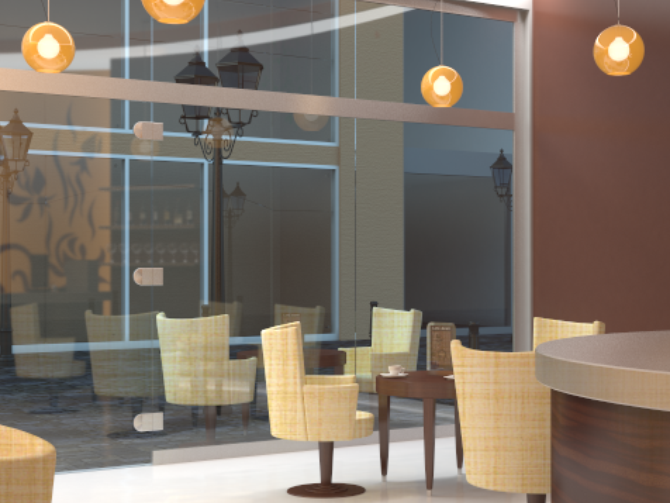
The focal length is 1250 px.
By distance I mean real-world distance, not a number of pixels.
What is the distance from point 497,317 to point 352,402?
318cm

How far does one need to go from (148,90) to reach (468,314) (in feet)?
10.4

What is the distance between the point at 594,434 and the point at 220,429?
571 cm

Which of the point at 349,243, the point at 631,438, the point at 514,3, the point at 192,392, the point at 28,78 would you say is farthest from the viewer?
the point at 514,3

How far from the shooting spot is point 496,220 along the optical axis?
10223mm

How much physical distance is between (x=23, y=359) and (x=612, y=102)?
470 centimetres

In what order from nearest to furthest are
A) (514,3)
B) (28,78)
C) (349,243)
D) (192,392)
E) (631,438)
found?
(631,438) → (28,78) → (192,392) → (349,243) → (514,3)

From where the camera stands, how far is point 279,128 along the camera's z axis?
9214mm

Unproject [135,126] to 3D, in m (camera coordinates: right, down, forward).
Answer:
(-1.35, -0.85, 8.65)

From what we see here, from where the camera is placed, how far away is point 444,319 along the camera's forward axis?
32.6ft

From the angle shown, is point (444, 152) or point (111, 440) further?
point (444, 152)

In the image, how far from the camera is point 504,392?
5.56m

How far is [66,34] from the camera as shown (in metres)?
7.34

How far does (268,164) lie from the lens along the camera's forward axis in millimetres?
9168

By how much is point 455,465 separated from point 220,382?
178 cm

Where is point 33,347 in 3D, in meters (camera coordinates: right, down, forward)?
(-1.96, 0.62, 8.29)

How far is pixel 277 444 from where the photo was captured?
9.17 m

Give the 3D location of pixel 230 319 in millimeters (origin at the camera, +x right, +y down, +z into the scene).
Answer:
(-744, 483, 8995)

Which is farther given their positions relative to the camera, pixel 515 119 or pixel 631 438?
pixel 515 119

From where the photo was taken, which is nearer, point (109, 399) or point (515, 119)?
point (109, 399)

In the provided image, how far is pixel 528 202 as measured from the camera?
10312 mm

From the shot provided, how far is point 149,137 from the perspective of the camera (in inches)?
343

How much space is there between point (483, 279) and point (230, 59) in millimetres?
2771
